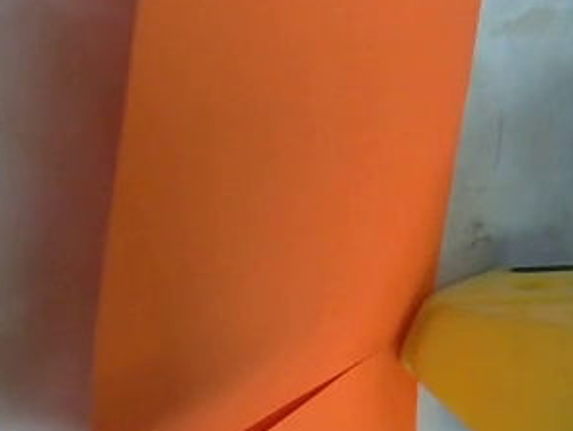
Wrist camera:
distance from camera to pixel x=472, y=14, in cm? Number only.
15.7
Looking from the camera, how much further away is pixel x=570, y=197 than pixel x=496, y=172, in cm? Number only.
3.0
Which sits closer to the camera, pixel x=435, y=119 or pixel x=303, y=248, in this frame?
pixel x=303, y=248
